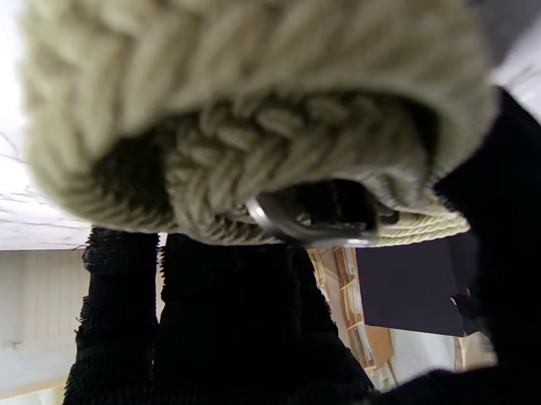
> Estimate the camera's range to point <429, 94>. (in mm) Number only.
51
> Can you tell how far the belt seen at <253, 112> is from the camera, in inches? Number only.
2.1
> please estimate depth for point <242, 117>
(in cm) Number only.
5.3
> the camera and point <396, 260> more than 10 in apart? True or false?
True.
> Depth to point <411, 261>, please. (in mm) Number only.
435
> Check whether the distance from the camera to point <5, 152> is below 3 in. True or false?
False.
